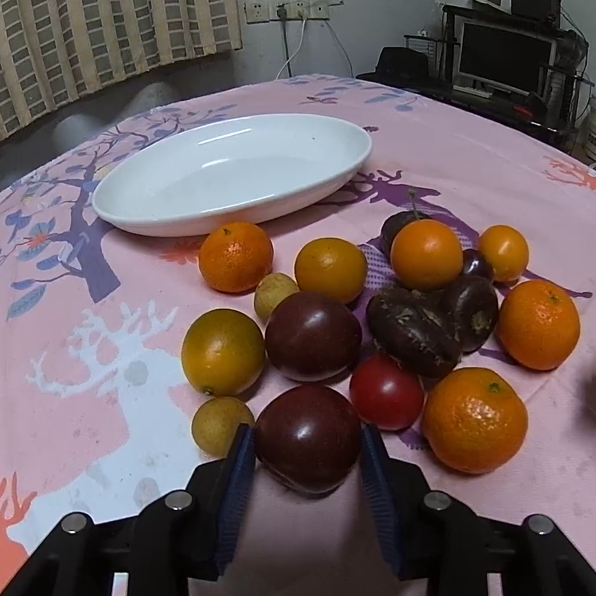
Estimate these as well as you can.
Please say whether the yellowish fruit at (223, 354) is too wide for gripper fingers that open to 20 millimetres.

yes

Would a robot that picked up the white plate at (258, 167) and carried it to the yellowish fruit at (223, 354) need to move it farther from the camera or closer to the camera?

closer

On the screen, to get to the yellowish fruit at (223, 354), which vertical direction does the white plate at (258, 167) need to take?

down

